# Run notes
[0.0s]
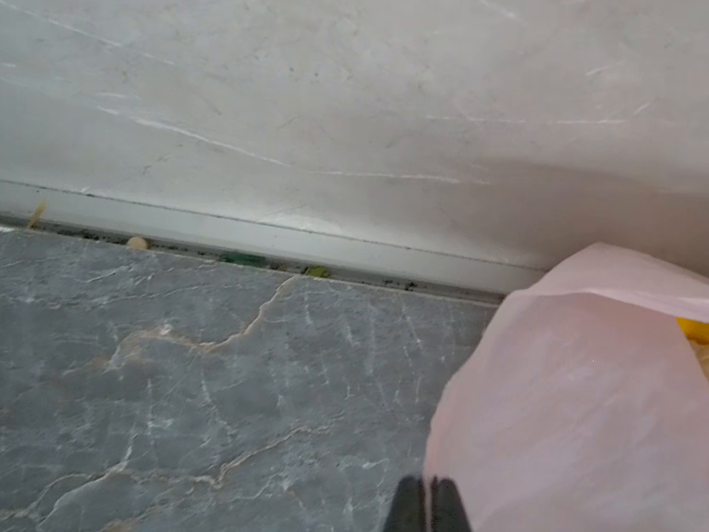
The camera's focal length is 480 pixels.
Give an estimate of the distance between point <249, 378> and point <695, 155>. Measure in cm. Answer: approx 26.0cm
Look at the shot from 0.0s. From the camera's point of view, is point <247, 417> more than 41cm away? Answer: no
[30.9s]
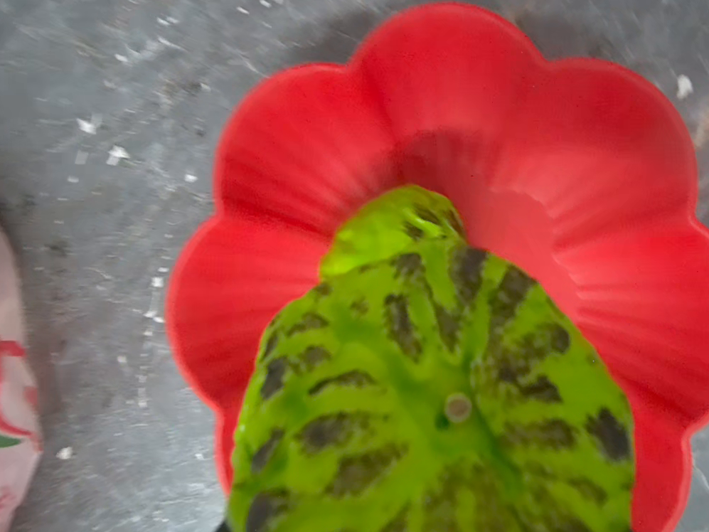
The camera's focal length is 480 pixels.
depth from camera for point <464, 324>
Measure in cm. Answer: Looks like 7.4cm.
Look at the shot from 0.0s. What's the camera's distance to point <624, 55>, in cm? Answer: The depth is 16.4cm.
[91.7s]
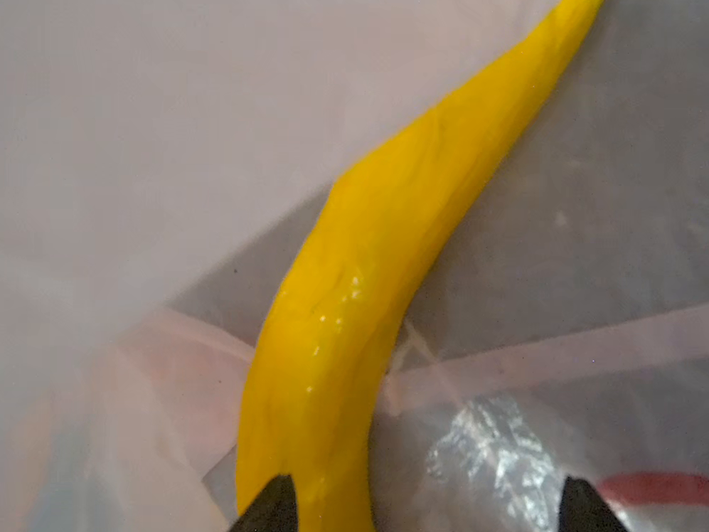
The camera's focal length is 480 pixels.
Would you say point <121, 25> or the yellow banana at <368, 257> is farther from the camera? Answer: Point <121, 25> lies farther out.
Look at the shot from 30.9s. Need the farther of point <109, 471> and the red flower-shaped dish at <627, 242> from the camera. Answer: My answer is point <109, 471>.
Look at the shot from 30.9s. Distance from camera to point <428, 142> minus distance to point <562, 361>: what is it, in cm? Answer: It's 17.1cm farther away.
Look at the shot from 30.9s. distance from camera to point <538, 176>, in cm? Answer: Roughly 23.1cm from the viewpoint.
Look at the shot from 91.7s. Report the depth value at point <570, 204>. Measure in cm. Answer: Maybe 10.0cm.
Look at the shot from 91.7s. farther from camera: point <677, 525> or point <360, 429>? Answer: I think point <360, 429>.
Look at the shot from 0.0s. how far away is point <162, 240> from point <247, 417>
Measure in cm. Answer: That's roughly 11.5cm.
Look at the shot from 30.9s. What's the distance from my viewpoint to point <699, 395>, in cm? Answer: It's 18.9cm away.
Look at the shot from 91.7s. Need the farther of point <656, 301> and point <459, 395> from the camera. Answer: Point <459, 395>, by depth.
